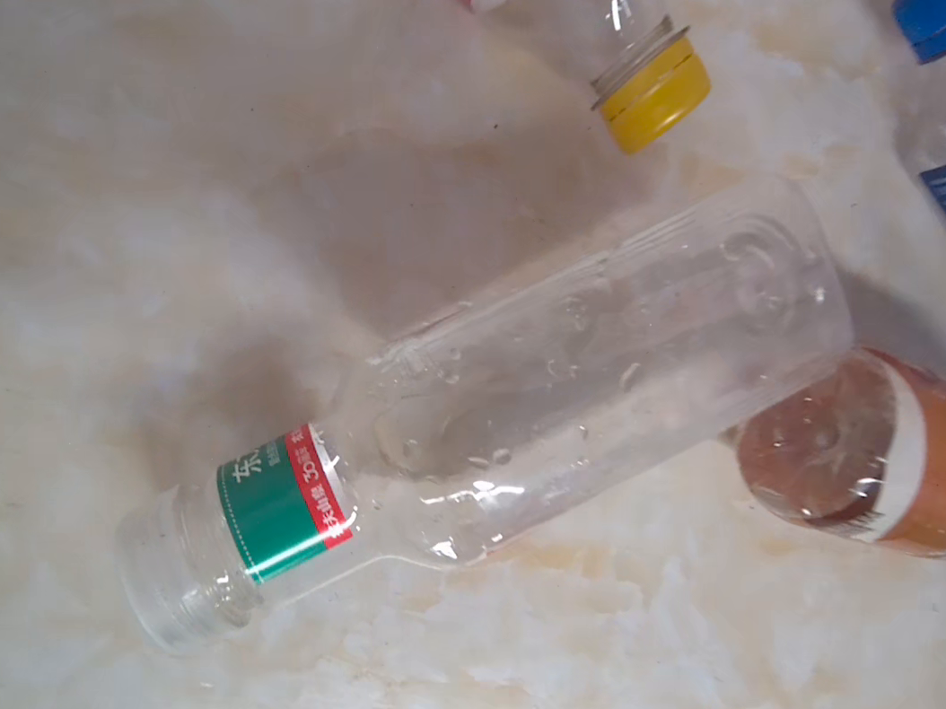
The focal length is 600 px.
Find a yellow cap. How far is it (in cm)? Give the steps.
Position in the image: (666, 87)
Edge pixels: (636, 72), (678, 122)
Size in the image = sqrt((678 - 636)**2 + (122 - 72)**2) = 65 px
Actual size ~ 1.8 cm
Distance from the camera = focal length * actual size / size in the image = 600 * 1.8 / 65 = 16.6 cm
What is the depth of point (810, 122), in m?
0.22
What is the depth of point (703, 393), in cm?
16.2
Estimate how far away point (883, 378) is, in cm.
17.3
